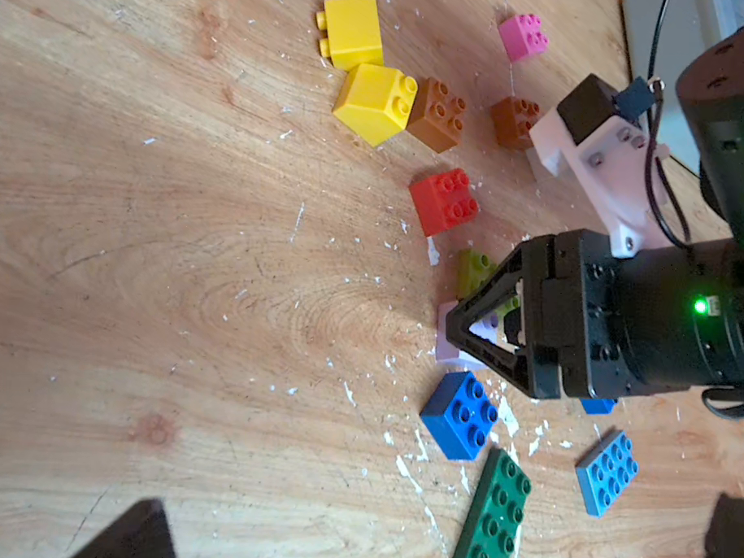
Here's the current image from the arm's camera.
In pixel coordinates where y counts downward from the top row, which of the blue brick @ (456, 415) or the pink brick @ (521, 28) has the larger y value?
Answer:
the blue brick
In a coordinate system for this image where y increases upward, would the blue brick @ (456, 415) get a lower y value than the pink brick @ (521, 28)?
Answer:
yes
